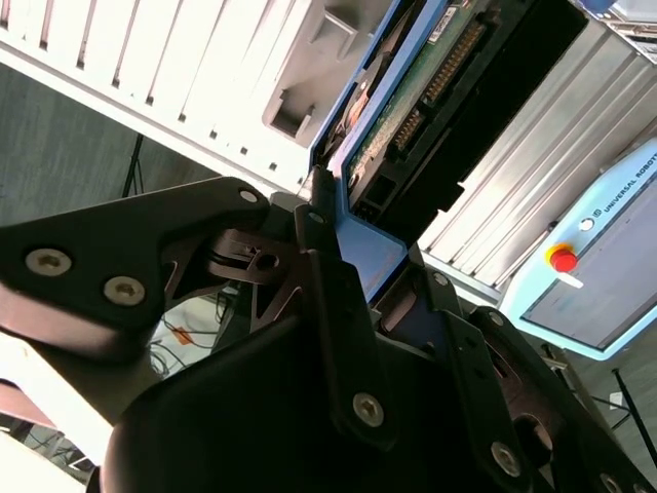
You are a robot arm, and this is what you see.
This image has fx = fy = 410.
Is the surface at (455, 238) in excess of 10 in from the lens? yes
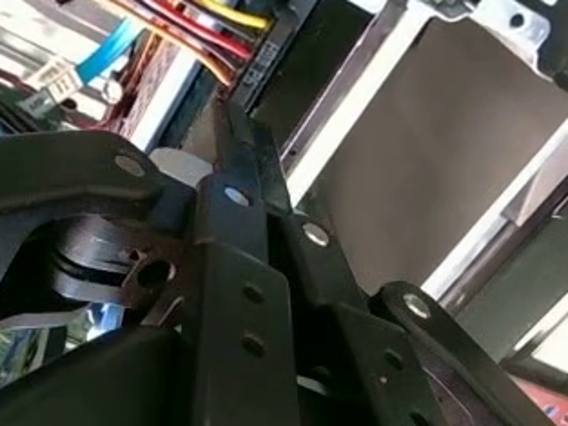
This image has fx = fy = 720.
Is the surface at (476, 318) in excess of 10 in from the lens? no
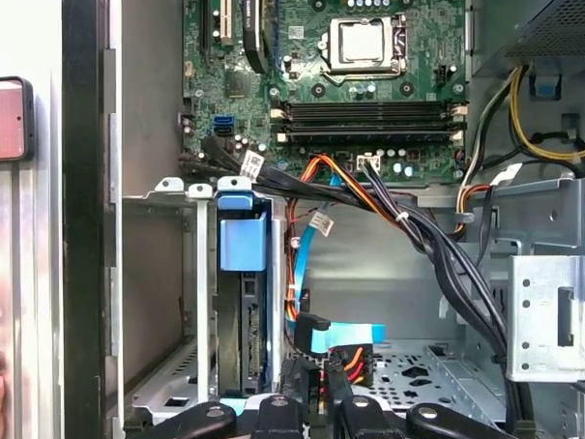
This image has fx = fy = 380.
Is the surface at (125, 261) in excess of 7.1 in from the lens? yes
